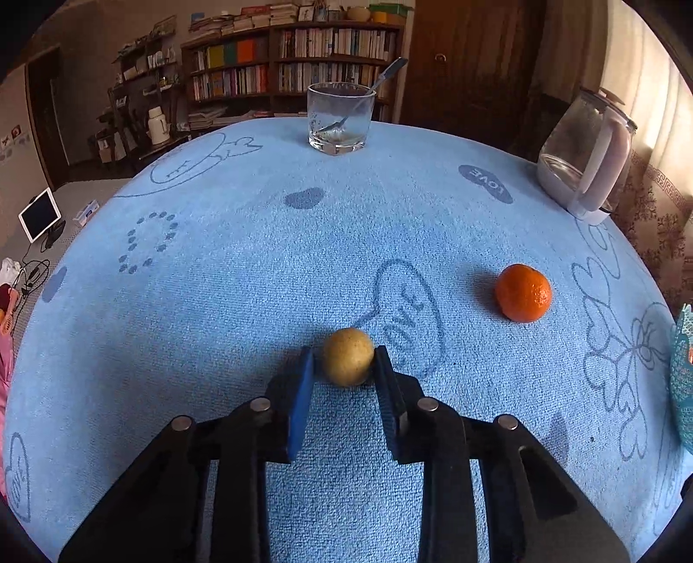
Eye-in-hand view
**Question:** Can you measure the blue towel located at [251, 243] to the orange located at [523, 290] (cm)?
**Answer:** 17.3

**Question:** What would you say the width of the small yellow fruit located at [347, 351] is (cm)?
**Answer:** 2.2

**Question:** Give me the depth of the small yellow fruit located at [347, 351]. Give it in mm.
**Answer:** 110

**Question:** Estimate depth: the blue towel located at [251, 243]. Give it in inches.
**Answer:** 6.6

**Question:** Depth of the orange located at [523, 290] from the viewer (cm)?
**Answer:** 13.0

